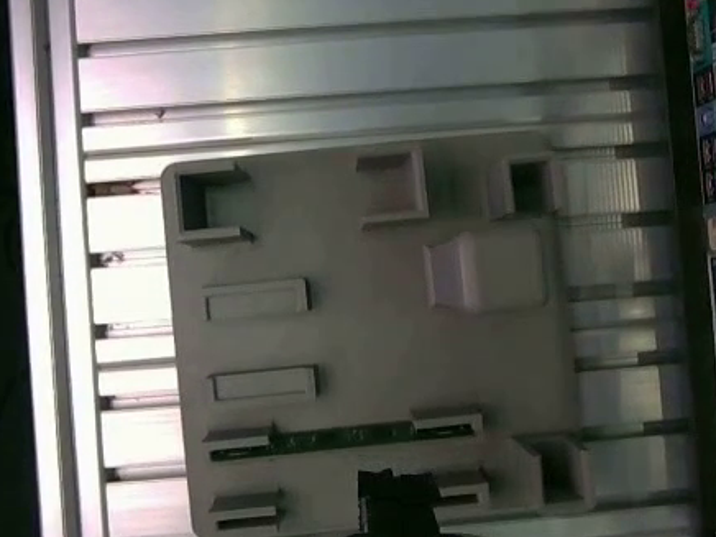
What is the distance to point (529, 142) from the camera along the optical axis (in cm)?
36.2

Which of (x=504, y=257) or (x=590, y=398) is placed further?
(x=590, y=398)

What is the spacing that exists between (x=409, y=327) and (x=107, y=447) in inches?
7.10

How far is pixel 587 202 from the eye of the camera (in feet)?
1.21

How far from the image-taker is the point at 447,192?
1.182 feet

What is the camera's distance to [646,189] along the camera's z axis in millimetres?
369

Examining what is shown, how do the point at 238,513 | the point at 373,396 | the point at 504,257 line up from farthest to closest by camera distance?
the point at 373,396, the point at 238,513, the point at 504,257

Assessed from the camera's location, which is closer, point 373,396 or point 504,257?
point 504,257

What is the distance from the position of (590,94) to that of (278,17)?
0.18 m

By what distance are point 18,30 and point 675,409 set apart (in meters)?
0.43

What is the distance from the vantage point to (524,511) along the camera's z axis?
366 millimetres

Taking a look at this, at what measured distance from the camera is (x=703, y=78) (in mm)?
342

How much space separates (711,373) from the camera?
0.35 meters

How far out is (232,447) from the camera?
333mm

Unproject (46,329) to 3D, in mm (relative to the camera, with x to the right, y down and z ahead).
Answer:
(-172, 34, 359)

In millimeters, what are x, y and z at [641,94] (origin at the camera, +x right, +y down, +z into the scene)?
(163, -100, 369)

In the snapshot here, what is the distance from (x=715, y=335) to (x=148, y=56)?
1.148 ft

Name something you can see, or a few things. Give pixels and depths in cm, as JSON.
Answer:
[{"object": "grey fixture plate", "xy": [327, 247], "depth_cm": 35.7}]
